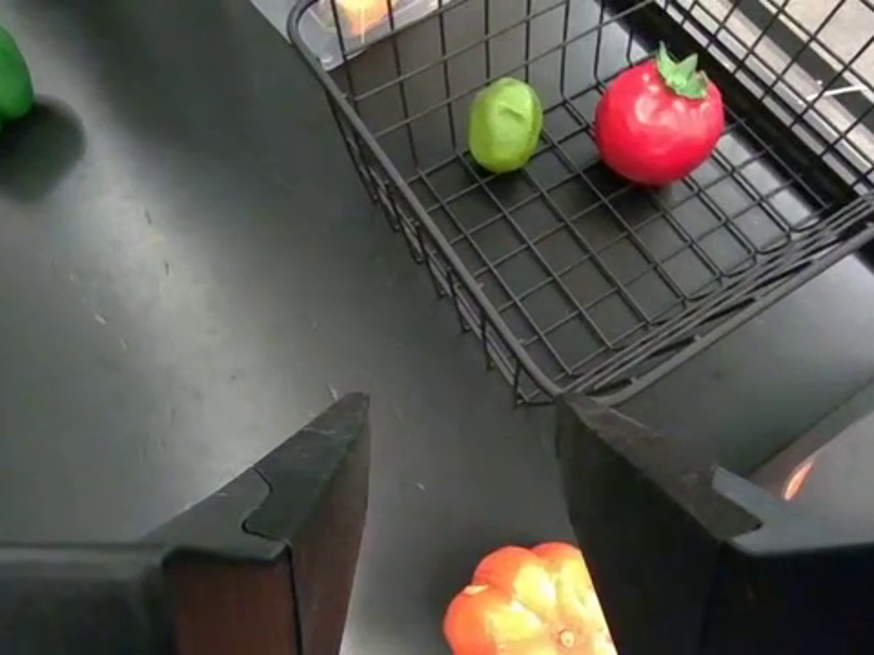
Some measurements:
Which way along the image's horizontal axis does the red tomato near (661, 106) need to go to meet the orange pumpkin? Reply with left or right.
Left

In the image, does the red tomato near (661, 106) appear up or down from the orange pumpkin?
Up

